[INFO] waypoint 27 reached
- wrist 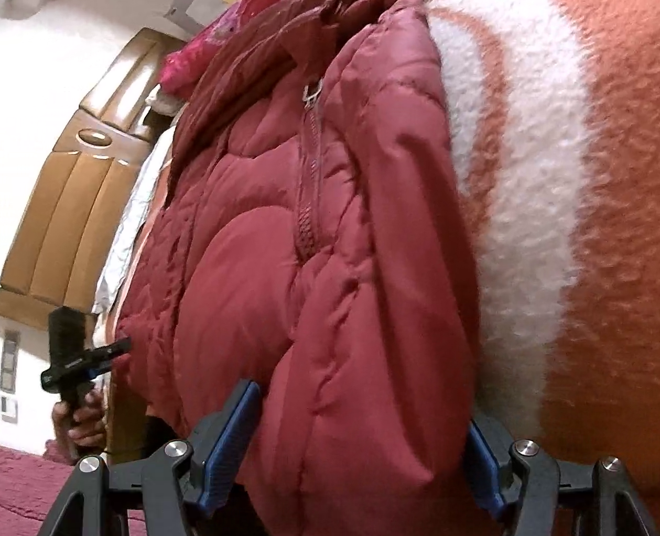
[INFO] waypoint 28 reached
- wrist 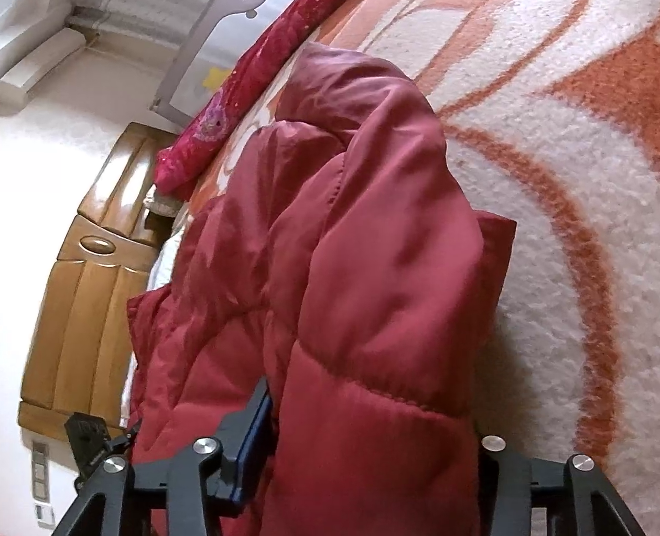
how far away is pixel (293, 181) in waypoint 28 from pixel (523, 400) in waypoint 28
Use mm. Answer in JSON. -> {"estimate_mm": 120}
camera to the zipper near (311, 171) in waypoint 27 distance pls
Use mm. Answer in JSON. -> {"estimate_mm": 158}
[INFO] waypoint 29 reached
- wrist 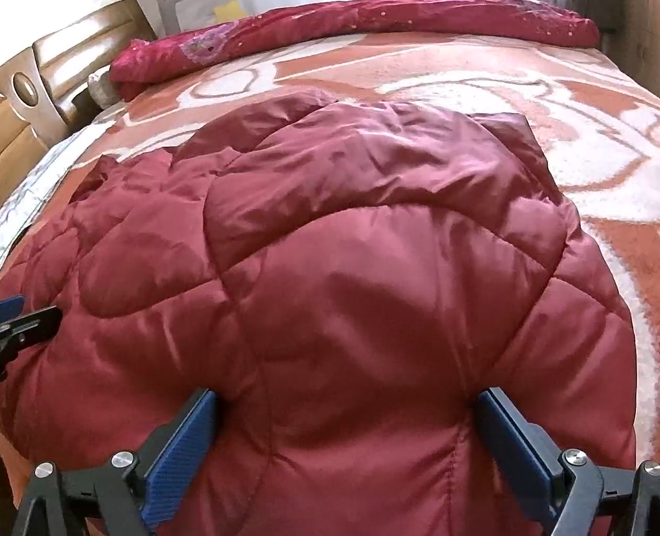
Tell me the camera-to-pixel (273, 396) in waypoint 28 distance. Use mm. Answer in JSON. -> {"estimate_mm": 93}
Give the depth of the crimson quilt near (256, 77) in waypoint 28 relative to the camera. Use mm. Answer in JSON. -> {"estimate_mm": 907}
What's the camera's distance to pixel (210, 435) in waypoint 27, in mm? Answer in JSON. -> {"estimate_mm": 81}
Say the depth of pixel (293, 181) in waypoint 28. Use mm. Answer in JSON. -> {"estimate_mm": 118}
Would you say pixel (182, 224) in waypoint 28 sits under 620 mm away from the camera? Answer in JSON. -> {"estimate": false}
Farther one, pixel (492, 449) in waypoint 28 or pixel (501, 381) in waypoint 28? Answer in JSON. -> {"estimate": "pixel (501, 381) in waypoint 28"}
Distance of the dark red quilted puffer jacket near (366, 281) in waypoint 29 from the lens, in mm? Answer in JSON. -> {"estimate_mm": 108}
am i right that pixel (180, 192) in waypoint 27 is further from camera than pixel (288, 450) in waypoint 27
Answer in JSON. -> {"estimate": true}
